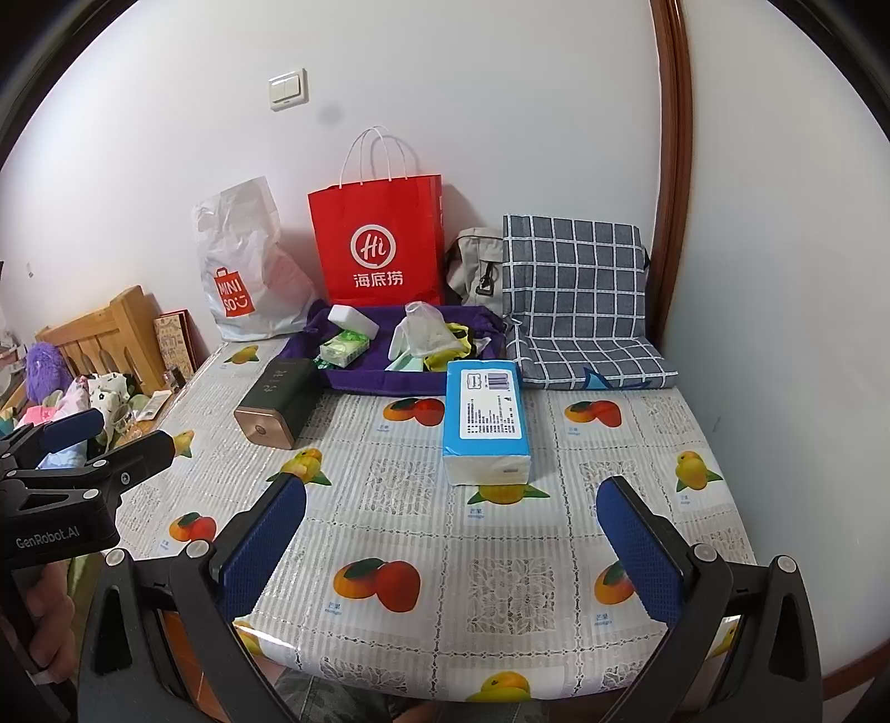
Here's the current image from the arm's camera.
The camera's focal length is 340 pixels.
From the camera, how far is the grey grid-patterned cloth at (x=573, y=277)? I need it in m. Maybe 0.540 m.
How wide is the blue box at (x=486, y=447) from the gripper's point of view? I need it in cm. Maybe 8.7 cm.
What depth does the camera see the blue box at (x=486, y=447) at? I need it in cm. Maybe 33.6 cm.
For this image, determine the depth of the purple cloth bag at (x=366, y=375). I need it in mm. 477 mm from the camera.
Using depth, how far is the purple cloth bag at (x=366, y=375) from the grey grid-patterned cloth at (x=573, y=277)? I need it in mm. ~373 mm
